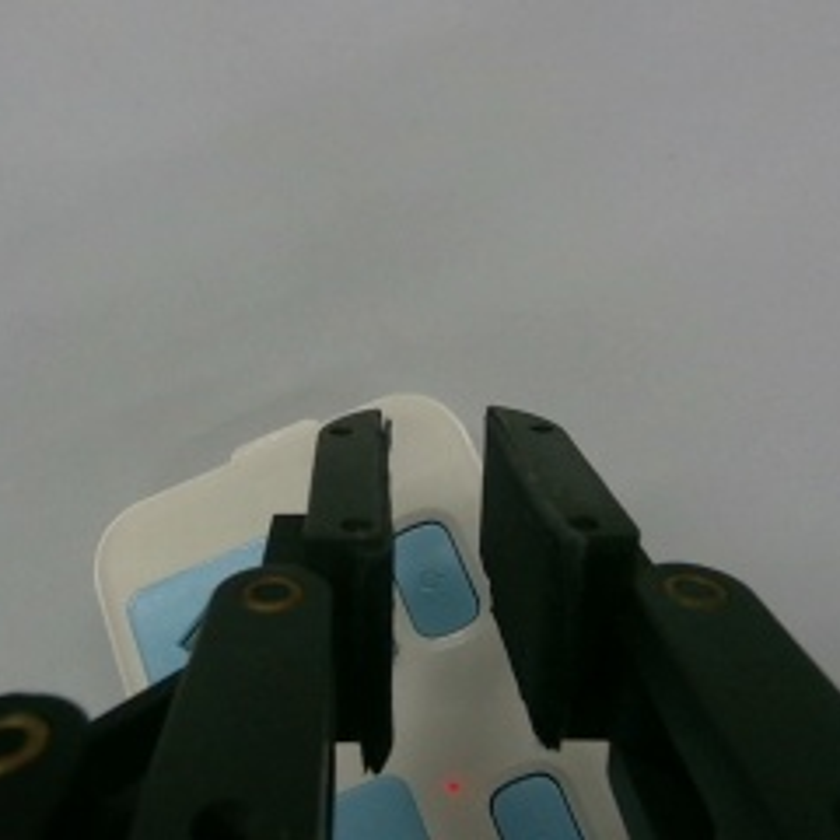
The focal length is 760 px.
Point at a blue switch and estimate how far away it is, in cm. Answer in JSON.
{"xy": [519, 796], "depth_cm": 11.5}
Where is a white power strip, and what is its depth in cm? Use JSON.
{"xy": [470, 782], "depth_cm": 11.6}
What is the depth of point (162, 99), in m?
0.190
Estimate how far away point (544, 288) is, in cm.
16.6
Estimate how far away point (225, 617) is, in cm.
6.8
